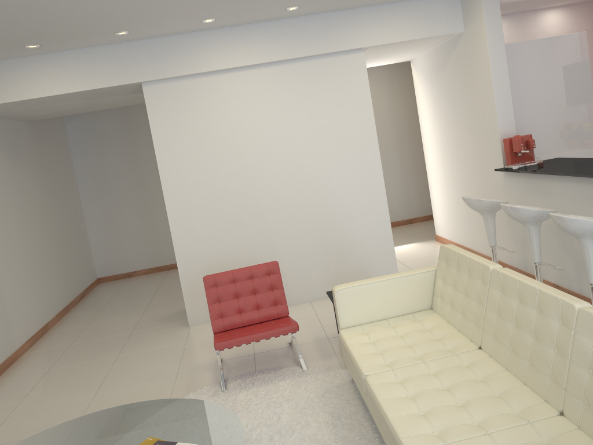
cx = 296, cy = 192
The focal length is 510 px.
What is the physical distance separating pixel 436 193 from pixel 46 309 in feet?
18.4

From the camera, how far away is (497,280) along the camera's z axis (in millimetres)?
2967

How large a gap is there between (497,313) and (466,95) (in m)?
3.72

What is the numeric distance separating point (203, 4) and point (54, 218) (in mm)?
4537

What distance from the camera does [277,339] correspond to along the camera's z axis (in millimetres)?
4979

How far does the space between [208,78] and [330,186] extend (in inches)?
71.5

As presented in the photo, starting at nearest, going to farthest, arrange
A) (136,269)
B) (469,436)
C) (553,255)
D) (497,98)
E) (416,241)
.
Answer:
(469,436)
(553,255)
(497,98)
(416,241)
(136,269)

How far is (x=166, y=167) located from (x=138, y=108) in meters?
3.69

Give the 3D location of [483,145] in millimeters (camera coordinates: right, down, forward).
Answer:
(2139, -532, 5873)

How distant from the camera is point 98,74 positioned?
17.8 feet

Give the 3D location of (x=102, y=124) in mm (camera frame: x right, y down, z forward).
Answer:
(-3350, -1160, 8839)

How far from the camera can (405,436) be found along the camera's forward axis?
92.6 inches

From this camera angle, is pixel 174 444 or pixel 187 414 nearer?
pixel 174 444

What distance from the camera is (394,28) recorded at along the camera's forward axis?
5731 mm

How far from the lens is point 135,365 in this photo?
4.95 m

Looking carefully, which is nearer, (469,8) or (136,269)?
(469,8)

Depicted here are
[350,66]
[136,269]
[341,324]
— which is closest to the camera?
[341,324]

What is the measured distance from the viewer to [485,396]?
256cm

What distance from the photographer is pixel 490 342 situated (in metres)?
2.97

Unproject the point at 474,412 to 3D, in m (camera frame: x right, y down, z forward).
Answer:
(0.85, 1.05, 2.45)

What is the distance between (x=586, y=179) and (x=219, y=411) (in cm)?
338

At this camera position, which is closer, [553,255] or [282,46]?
[553,255]

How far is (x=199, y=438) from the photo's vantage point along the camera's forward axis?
8.85 ft
